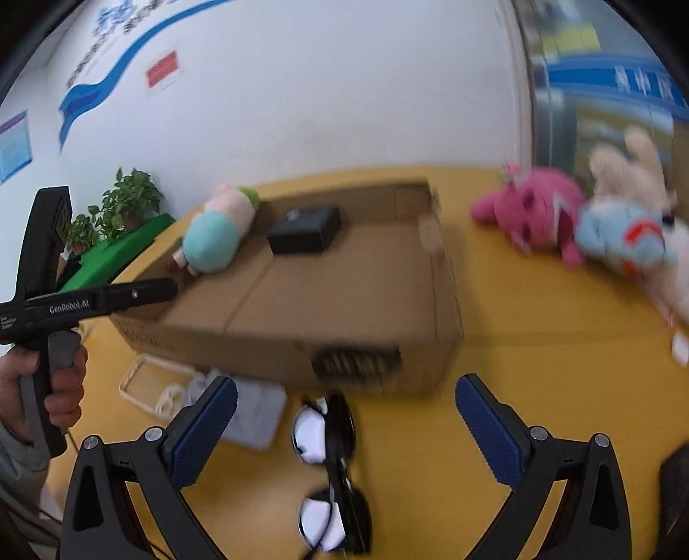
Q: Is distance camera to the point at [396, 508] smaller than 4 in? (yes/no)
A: No
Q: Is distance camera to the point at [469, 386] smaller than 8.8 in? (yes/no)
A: Yes
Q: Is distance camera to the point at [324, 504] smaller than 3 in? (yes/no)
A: No
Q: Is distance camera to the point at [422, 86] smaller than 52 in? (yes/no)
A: Yes
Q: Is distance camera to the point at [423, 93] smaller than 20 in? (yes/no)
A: No
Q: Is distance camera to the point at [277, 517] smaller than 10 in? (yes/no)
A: Yes
